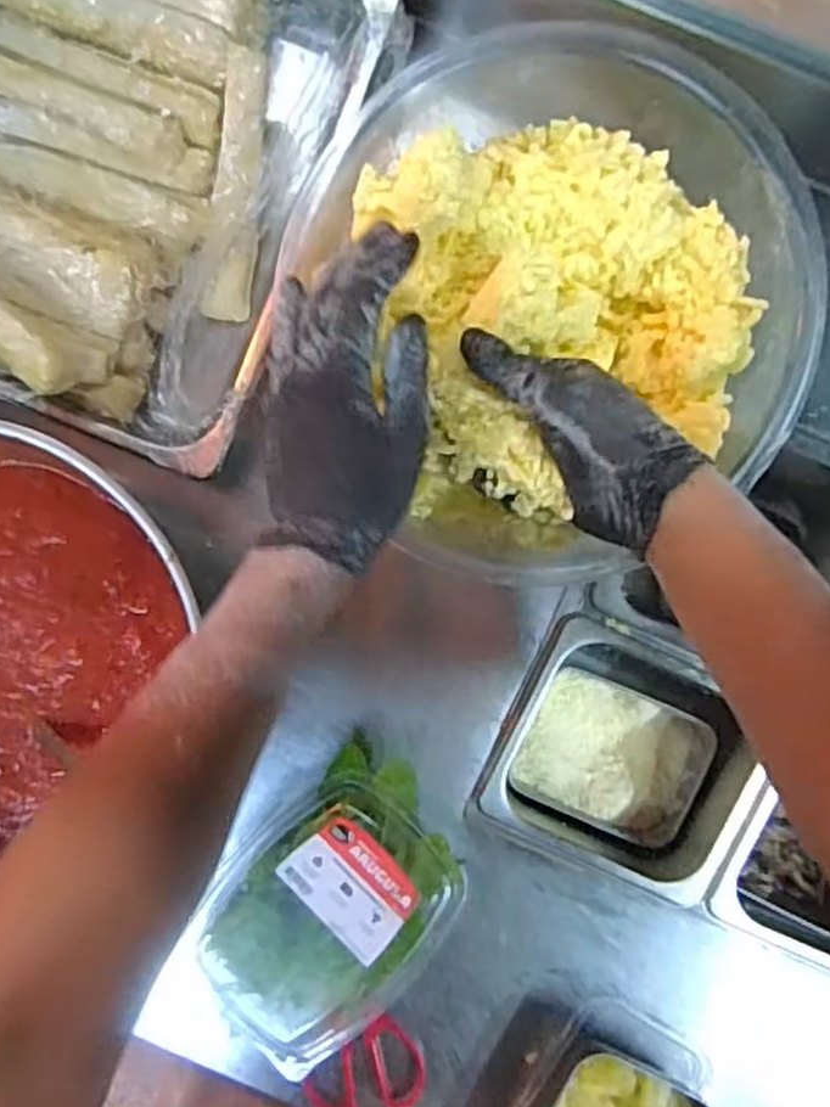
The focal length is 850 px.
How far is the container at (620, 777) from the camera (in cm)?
63.9
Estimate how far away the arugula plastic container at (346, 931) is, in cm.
58.4
